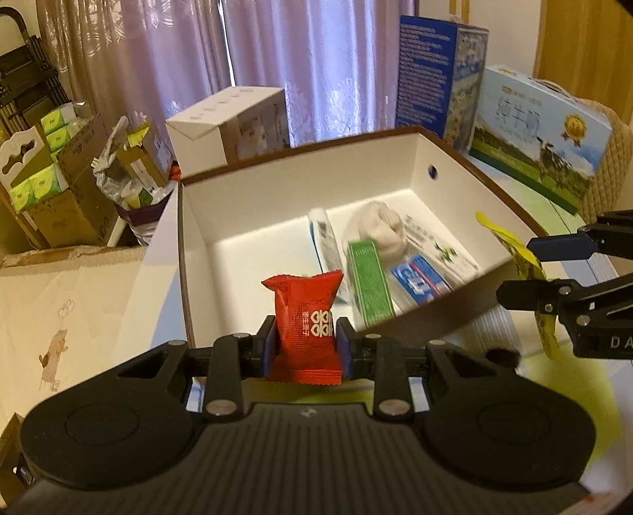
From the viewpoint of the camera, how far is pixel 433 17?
76.8 cm

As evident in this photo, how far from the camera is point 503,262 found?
0.21 m

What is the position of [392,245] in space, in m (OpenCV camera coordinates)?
(0.091, -0.007, 0.314)

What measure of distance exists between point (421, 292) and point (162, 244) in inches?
14.42

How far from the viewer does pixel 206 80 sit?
3.795 feet

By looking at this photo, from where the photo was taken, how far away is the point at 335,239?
0.40 metres

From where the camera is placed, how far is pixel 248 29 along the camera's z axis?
1003 mm

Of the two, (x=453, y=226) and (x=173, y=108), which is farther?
(x=173, y=108)

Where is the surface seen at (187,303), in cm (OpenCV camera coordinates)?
(-9.1, 3.9, 20.7)

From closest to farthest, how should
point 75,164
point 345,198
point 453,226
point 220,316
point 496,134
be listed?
point 220,316 < point 453,226 < point 345,198 < point 496,134 < point 75,164

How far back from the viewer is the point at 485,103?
17.45 inches

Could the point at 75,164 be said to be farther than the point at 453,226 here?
Yes

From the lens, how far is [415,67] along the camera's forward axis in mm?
356

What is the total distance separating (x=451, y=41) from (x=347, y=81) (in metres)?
1.02

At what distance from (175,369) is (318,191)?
0.35 m

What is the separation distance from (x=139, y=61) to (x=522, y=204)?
1.57 m

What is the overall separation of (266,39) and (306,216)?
42.62 inches

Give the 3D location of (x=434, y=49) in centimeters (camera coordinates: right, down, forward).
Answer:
(17.7, -28.2, 31.5)

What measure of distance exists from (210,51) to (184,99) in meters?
0.29

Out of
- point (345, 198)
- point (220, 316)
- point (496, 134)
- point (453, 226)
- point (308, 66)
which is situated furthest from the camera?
point (308, 66)

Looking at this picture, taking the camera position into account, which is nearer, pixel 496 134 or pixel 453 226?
pixel 453 226

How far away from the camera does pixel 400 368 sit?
0.08 metres

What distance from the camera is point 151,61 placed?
1038 mm
